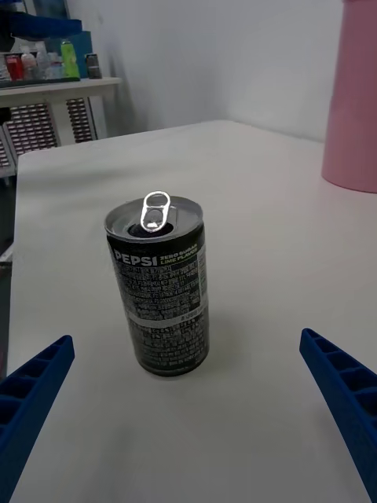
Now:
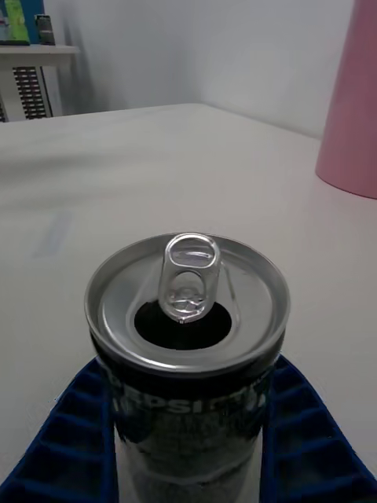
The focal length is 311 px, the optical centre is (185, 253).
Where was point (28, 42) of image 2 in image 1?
[78, 78]
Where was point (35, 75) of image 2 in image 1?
[83, 104]
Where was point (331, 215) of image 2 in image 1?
[327, 207]
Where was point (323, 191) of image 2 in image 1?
[326, 189]
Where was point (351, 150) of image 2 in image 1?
[348, 152]
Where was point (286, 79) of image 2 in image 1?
[301, 94]
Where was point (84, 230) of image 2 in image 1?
hidden
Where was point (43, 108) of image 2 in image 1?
[89, 133]
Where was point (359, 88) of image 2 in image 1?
[349, 99]
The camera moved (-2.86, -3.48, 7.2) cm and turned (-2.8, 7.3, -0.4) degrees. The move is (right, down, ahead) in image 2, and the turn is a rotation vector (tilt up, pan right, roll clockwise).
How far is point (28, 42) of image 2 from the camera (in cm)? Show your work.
In image 1: (78, 78)
Lens distortion: too large to triangulate
Estimated depth: about 126.6 cm
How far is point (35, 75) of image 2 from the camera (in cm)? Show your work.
In image 1: (83, 104)
Lens distortion: too large to triangulate
Estimated depth: about 188.2 cm
